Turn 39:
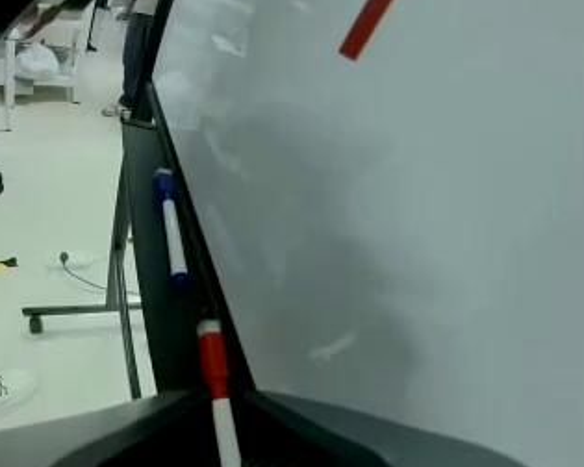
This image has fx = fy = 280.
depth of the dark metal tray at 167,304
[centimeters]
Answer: 14.6 centimetres.
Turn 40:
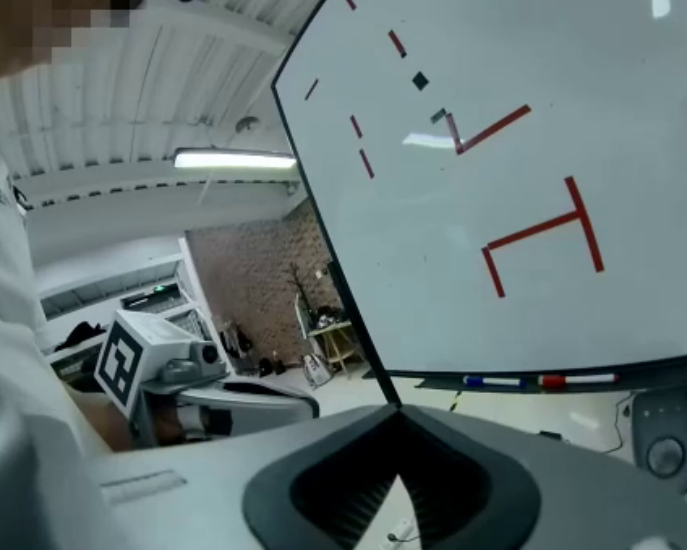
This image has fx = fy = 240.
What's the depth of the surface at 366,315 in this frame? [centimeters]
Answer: 58.5 centimetres.
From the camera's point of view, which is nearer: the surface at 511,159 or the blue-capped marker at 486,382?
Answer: The surface at 511,159.
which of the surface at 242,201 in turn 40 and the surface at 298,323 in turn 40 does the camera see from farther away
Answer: The surface at 298,323 in turn 40.
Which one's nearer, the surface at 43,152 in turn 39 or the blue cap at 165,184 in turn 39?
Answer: The blue cap at 165,184 in turn 39.
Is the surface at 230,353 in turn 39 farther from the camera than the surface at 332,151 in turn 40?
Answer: Nope.
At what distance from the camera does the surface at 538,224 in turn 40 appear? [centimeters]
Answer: 24.4 centimetres.
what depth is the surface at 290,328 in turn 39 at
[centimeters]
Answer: 11.2 centimetres.
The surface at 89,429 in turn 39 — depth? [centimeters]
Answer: 5.2 centimetres.
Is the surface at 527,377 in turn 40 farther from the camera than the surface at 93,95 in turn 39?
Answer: Nope.
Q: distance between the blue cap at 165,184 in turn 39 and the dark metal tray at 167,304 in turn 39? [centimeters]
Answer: 10.4 centimetres.
